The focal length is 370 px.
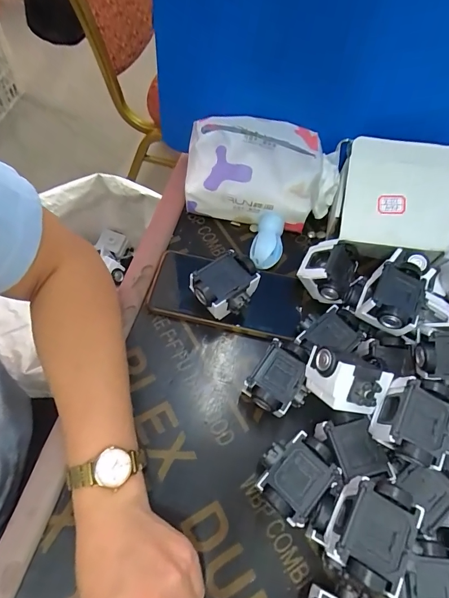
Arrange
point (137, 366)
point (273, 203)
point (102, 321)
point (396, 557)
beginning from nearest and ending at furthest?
point (396, 557)
point (102, 321)
point (137, 366)
point (273, 203)

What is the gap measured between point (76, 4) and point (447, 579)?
3.735 feet

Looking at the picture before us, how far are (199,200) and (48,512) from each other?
33.2cm

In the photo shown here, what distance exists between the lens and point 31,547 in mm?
283

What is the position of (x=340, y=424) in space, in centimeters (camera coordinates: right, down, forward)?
(9.7, 10.5, 30.6)

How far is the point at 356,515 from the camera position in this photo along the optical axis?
0.244 m

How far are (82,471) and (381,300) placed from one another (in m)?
0.274

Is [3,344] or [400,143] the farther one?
[3,344]

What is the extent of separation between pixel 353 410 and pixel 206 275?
0.173 meters

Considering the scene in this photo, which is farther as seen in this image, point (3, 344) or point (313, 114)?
point (3, 344)

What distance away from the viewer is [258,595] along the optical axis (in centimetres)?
28.1

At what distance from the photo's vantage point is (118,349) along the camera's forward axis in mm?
315

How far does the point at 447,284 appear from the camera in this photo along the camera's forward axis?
0.369 m

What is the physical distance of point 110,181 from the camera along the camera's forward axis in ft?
1.830

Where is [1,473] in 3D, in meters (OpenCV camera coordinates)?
(-0.211, 0.166, 0.348)

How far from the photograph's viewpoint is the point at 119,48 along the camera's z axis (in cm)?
96.4

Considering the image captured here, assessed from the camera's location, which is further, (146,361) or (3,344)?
(3,344)

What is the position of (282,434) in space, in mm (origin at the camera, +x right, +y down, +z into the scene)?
(54, 126, 341)

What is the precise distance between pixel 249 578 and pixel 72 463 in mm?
164

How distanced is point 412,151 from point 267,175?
0.152 metres

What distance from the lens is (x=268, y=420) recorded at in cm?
34.5

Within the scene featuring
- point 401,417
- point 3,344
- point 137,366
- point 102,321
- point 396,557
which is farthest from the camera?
point 3,344

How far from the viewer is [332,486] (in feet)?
0.931
